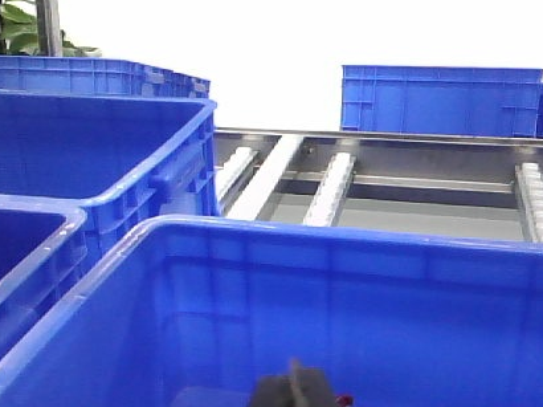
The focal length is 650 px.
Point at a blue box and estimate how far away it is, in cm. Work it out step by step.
Location: (431, 100)
Endpoints: (343, 99), (538, 103)
Span in the image = √((538 - 343)² + (103 - 99)²) = 195 px
Actual span ≈ 41.2 cm
Depth = focal length × actual span / span in the image = 650 × 41.2 / 195 = 137.3 cm
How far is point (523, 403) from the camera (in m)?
0.494
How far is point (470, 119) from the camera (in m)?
1.425
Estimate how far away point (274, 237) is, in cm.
47.8
